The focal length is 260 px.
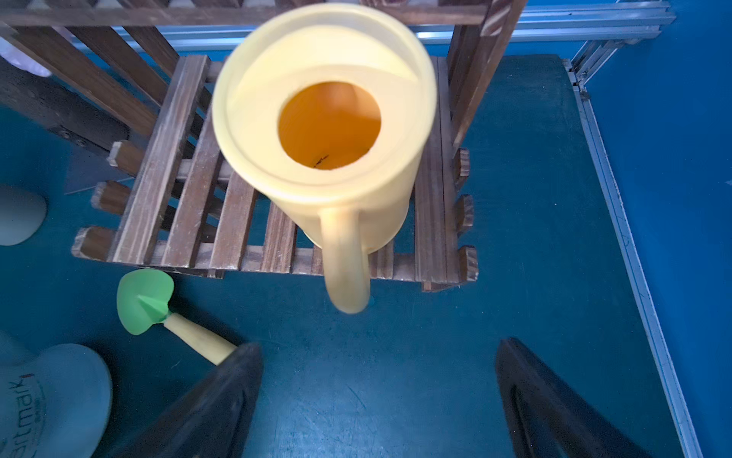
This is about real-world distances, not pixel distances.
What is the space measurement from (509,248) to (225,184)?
1.157 feet

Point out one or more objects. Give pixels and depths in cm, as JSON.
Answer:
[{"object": "yellow can", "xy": [253, 131], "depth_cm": 9.9}]

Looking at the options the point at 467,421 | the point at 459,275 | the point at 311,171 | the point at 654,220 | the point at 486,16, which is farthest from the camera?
the point at 654,220

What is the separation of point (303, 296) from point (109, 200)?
0.704 ft

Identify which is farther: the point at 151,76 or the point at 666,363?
the point at 666,363

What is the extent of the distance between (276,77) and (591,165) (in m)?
0.460

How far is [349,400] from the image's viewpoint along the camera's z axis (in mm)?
304

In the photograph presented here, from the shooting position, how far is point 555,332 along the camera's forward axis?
12.43 inches

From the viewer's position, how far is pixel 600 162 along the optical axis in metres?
0.412

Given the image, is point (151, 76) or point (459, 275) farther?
point (151, 76)

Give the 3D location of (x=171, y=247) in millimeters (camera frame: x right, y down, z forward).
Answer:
(-162, 24, 213)

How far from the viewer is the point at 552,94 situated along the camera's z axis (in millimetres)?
422

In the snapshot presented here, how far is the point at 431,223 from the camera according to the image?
0.203 m

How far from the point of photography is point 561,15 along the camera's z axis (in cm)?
36.8

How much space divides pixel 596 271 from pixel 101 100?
545mm

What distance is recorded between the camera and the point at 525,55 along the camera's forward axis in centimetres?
45.1

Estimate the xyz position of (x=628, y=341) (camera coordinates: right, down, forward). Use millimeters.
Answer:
(316, 140, 309)

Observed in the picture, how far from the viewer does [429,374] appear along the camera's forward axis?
0.308m
